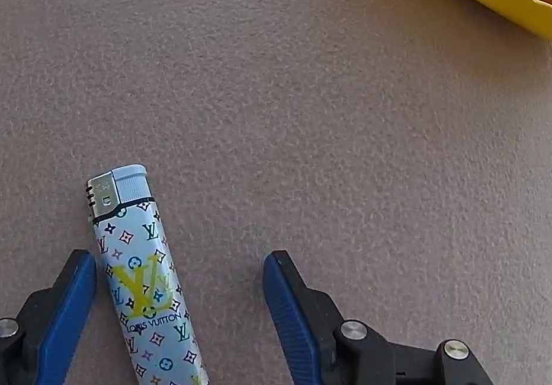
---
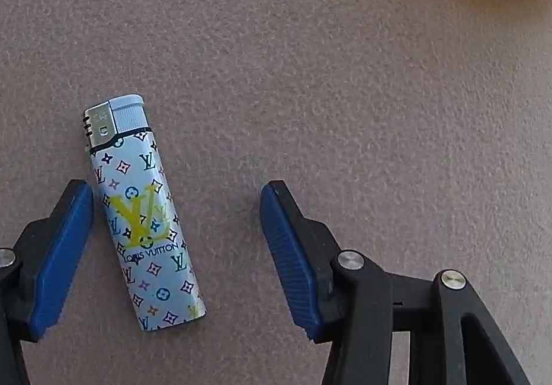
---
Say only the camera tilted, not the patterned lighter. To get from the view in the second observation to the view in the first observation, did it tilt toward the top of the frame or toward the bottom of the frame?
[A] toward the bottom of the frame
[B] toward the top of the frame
B
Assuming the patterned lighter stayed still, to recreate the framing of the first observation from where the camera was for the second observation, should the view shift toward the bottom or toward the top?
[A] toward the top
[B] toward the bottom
A
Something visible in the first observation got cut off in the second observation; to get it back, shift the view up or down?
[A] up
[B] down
A
